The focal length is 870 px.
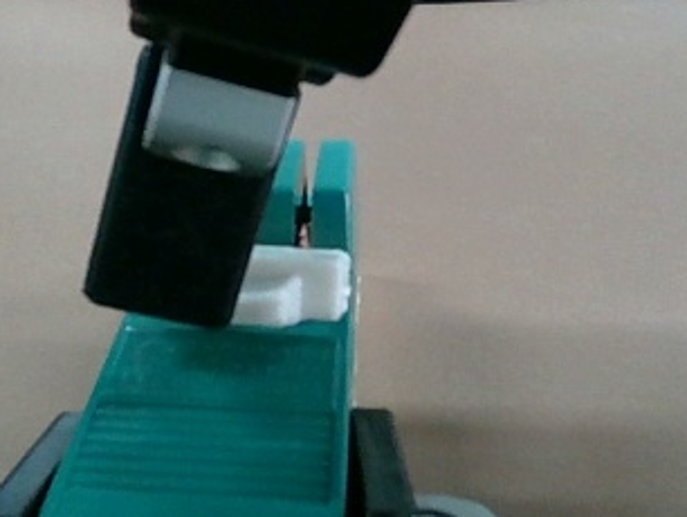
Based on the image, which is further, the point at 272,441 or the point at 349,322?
the point at 349,322

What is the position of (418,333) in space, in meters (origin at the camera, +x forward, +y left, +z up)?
(0.219, -0.018, -0.018)

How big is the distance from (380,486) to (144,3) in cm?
7.8

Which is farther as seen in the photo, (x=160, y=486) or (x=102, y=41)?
(x=102, y=41)

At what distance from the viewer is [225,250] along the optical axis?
0.133 meters

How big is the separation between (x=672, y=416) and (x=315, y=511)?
101 mm

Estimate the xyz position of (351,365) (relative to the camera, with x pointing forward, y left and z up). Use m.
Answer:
(0.155, -0.001, -0.018)

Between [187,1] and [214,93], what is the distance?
17mm

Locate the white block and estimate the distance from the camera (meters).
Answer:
(299,282), 0.159 meters

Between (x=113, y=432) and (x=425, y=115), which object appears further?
(x=425, y=115)

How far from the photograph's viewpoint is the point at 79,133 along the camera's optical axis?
335 mm

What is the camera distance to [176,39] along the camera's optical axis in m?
0.115

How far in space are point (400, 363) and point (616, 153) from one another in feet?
0.502

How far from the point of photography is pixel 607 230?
268 mm

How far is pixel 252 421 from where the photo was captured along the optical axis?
14.1cm

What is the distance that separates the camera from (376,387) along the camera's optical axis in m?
0.201

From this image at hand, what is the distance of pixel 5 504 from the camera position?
12.6 cm

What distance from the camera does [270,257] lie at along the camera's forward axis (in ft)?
0.516
